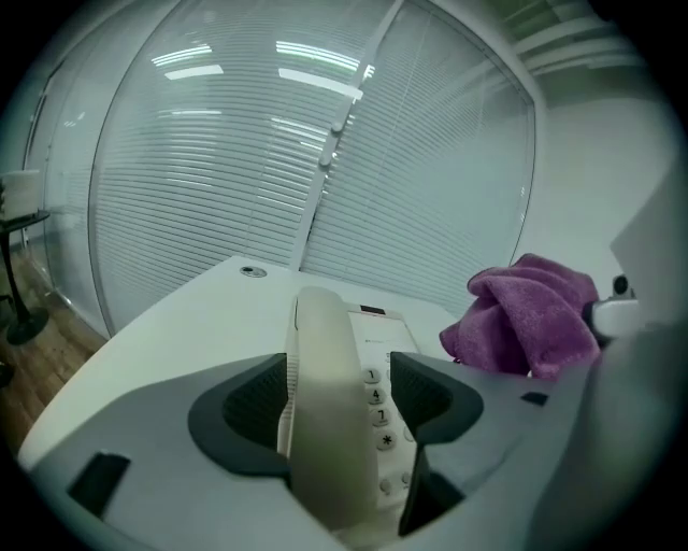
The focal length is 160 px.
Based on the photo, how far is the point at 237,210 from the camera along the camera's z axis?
1.334ft

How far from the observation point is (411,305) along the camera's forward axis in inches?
21.88

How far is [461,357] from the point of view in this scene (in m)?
0.101

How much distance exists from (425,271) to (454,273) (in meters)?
0.170

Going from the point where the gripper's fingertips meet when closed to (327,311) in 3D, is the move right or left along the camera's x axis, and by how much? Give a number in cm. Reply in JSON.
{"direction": "left", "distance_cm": 2.5}

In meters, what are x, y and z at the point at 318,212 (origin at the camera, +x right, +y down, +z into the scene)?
(-0.084, -0.188, 0.471)

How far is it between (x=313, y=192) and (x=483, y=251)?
79.6cm

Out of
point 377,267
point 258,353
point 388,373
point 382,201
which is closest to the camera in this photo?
point 388,373

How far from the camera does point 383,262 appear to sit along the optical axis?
0.567m

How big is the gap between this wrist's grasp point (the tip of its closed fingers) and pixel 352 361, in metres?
0.011

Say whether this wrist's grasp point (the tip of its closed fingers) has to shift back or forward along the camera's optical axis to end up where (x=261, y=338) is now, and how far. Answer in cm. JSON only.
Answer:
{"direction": "forward", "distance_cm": 8.6}

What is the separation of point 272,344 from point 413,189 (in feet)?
1.932

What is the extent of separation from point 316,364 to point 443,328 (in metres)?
0.479

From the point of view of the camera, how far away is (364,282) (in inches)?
22.86

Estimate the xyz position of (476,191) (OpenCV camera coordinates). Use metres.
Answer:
(0.556, -0.356, 0.536)

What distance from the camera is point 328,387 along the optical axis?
0.089 m

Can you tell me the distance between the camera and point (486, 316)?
0.092 metres

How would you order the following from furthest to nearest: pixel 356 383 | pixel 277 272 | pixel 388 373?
1. pixel 277 272
2. pixel 388 373
3. pixel 356 383

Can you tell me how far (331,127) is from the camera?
14.14 inches

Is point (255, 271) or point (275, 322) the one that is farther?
point (255, 271)

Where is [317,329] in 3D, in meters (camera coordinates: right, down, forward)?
(-0.023, 0.044, 0.123)

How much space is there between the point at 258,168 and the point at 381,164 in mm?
371

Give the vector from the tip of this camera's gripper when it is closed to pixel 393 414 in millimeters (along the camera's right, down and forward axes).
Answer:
(33, 67, 0)

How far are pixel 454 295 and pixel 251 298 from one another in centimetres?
81.4

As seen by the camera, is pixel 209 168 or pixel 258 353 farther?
pixel 209 168

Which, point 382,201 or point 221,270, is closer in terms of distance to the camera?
point 221,270

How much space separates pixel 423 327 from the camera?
1.336ft
